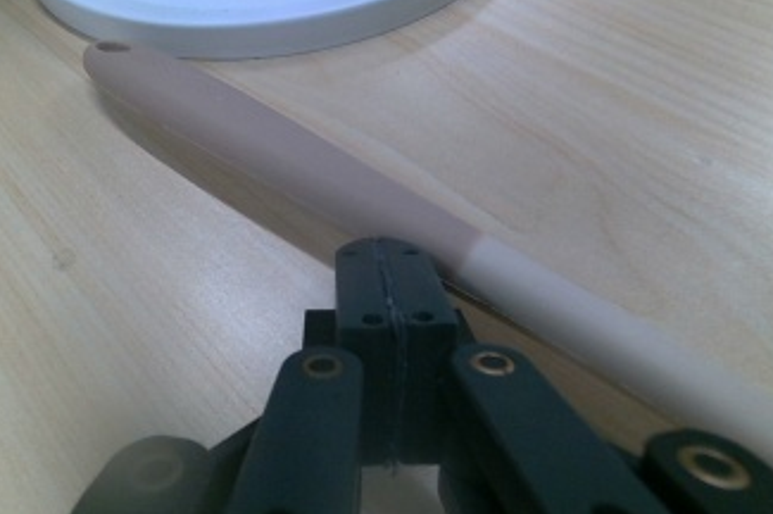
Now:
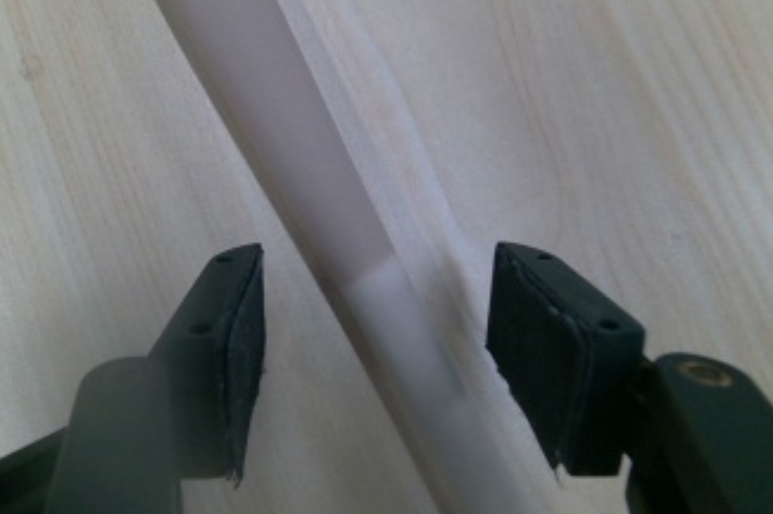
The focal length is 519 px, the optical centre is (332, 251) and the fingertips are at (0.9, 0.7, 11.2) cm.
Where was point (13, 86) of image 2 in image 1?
[49, 281]
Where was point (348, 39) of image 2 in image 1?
[334, 134]
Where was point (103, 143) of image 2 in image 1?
[150, 295]
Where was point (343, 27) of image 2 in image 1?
[326, 129]
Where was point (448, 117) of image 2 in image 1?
[448, 153]
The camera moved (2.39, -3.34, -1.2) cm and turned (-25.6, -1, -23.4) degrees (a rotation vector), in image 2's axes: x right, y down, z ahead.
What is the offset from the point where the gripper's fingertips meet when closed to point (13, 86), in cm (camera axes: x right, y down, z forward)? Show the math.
In image 1: (49, 281)
Lens distortion: small
Without the rotation = (49, 281) rotated by (25.6, 1, 23.4) degrees = (88, -88)
Shift in y = -88 − 86 = -174 px
Pixels from centre = -88 − 251 = -339 px
Depth = (focal length × move down − pixels from centre × move ahead) ÷ shift = (519 × (-3.34) − (-339) × (-1.2)) ÷ (-174) = (-1733.46 − 406.8) ÷ (-174) = -2140.26 ÷ (-174) = 12.3 cm
Right of the camera = (x − centre x) × depth ÷ focal length = (13 − 332) × 12.3 ÷ 519 = -7.6 cm
Down from the camera = (y − centre y) × depth ÷ focal length = (86 − 251) × 12.3 ÷ 519 = -3.9 cm
From the fingertips = (right, down, depth) − fingertips = (-7.6, -3.9, 12.3) − (0.9, 0.7, 11.2) = (-8.5, -4.6, 1.1) cm
Is that point where the fingertips would close? no
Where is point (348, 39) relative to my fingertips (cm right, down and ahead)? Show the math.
In image 1: (334, 134)
Lens distortion: small
Without the rotation = (334, 134) rotated by (25.6, 1, 23.4) degrees = (457, -135)
Shift in y = -135 − 39 = -174 px
Pixels from centre = -135 − 251 = -386 px
Depth = (focal length × move down − pixels from centre × move ahead) ÷ shift = (519 × (-3.34) − (-386) × (-1.2)) ÷ (-174) = (-1733.46 − 463.2) ÷ (-174) = -2196.66 ÷ (-174) = 12.6 cm
Right of the camera = (x − centre x) × depth ÷ focal length = (348 − 332) × 12.6 ÷ 519 = 0.4 cm
Down from the camera = (y − centre y) × depth ÷ focal length = (39 − 251) × 12.6 ÷ 519 = -5.1 cm
From the fingertips = (right, down, depth) − fingertips = (0.4, -5.1, 12.6) − (0.9, 0.7, 11.2) = (-0.5, -5.8, 1.4) cm
Is that point where the fingertips would close? no
